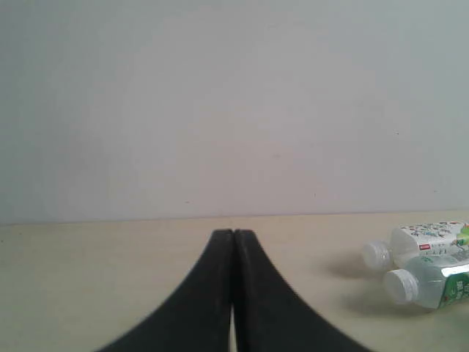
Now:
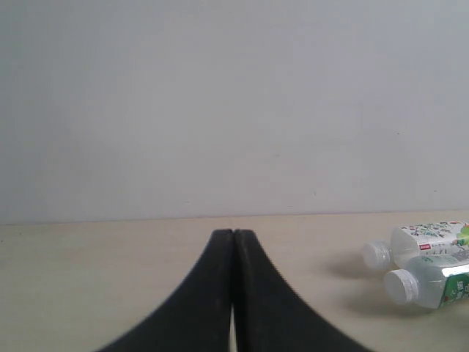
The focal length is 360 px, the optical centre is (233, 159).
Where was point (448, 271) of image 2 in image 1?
[448, 271]
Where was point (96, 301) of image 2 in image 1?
[97, 301]
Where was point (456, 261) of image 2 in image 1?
[456, 261]
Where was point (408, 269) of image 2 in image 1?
[408, 269]
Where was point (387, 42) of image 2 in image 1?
[387, 42]
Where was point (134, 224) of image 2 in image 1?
[135, 224]
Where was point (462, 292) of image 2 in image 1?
[462, 292]
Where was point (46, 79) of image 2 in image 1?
[47, 80]
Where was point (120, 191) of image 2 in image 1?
[121, 192]
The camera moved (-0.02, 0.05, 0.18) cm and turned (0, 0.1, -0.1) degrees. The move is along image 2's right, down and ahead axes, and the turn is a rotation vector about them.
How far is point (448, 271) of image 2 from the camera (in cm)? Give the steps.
In image 1: (448, 271)
Lens distortion: small
Without the rotation = (448, 271) rotated by (0, -0.1, 0.1) degrees = (447, 271)
Parallax in x = 447 − 448 = -1 px, too small to triangulate
Estimated depth ≈ 43.7 cm
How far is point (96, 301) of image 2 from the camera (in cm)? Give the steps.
In image 1: (97, 301)
Lens distortion: small
Without the rotation = (97, 301) rotated by (0, -0.1, 0.1) degrees = (96, 301)
Parallax in x = 96 − 96 = 0 px, too small to triangulate
Estimated depth ≈ 47.8 cm
